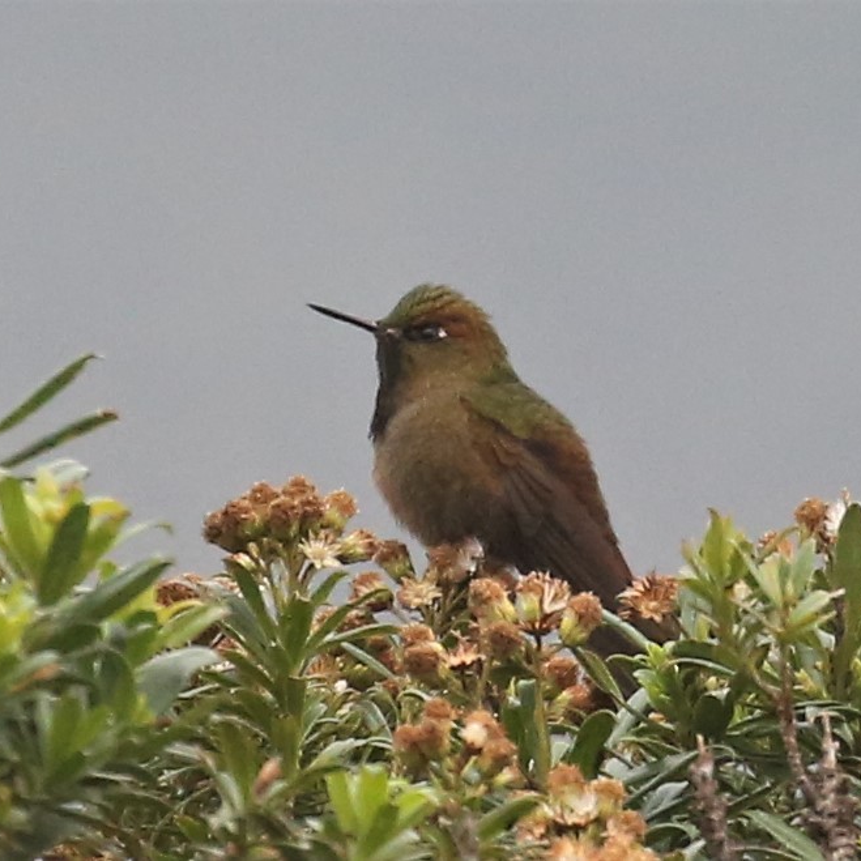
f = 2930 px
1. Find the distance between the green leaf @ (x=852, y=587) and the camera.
roughly 58.3 cm
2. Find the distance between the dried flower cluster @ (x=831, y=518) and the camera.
roughly 59.2 cm
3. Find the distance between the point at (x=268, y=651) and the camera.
roughly 59.6 cm
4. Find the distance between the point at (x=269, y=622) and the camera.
roughly 59.8 cm
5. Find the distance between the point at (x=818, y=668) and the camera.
roughly 59.6 cm
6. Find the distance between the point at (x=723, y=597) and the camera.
roughly 57.1 cm
